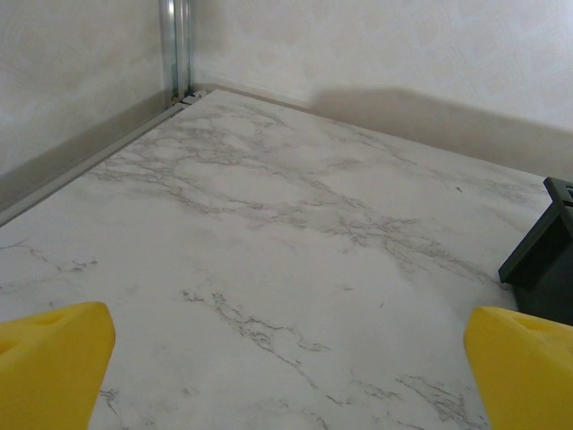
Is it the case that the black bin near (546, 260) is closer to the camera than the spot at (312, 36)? Yes
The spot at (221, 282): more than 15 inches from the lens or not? No
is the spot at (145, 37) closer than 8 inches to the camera No
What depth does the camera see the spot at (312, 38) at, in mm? 434 millimetres
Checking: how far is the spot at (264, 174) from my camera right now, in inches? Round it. 14 inches
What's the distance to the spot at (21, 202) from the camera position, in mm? 282 millimetres
